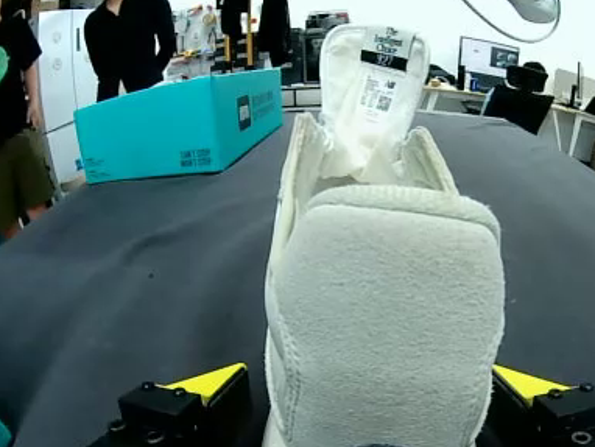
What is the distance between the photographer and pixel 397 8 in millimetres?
2467

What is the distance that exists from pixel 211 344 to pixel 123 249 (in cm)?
17.2

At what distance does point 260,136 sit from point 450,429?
2.026 ft

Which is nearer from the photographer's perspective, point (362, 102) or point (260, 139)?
point (362, 102)

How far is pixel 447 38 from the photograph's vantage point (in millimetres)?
2471

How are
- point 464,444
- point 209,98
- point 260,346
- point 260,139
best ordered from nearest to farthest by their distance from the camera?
point 464,444 → point 260,346 → point 209,98 → point 260,139

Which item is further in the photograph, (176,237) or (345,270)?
(176,237)

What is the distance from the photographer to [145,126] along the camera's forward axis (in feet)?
1.483

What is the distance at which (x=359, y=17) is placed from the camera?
8.508 feet

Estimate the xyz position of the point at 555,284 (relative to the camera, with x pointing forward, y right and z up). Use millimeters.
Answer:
(189, 192, -44)

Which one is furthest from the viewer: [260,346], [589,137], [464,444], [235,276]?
[589,137]

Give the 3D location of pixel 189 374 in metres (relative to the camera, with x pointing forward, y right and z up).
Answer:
(0.163, -0.064, -0.081)

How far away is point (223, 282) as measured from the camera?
0.235 metres

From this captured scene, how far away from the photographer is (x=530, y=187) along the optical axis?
35.5cm

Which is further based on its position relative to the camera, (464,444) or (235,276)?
(235,276)

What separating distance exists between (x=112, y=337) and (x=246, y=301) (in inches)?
3.97

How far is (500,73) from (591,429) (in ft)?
10.822

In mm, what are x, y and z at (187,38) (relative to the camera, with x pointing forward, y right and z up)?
(3039, -1290, 1984)

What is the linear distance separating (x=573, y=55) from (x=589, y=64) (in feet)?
0.734

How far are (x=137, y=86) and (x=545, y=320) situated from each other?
152.0 cm

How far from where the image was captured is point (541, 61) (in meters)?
2.277

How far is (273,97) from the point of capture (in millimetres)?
677

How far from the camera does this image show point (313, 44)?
2412mm
